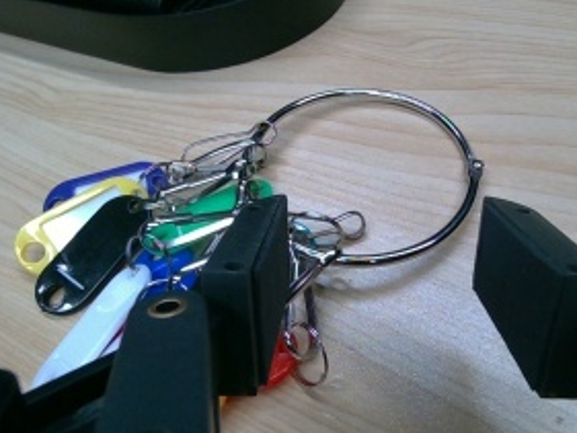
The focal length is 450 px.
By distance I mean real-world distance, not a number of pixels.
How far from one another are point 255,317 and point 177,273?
0.07 meters

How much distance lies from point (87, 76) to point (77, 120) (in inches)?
1.35

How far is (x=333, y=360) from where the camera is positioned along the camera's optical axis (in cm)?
12.7

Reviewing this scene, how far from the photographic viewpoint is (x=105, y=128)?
21.3 centimetres

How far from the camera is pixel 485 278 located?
9.4 cm

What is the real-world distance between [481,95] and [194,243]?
0.13 meters

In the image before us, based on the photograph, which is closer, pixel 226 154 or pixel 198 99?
pixel 226 154

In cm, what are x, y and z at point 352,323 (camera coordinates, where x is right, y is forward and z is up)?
(1.9, 13.2, -3.2)

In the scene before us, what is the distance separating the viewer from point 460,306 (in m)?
0.13

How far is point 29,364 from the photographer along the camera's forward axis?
14.9 centimetres

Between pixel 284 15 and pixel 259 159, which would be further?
pixel 284 15

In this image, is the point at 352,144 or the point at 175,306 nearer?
the point at 175,306

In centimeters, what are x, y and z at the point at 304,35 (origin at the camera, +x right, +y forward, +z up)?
(0.9, 22.7, 9.2)

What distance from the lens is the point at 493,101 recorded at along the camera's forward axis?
6.84 inches

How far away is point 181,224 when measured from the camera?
15.4 cm

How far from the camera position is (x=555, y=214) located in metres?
0.14

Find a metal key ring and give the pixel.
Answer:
[395, 175]

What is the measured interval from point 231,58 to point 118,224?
10.3 centimetres

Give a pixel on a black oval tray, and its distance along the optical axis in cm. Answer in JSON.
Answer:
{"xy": [220, 25], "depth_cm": 20.5}
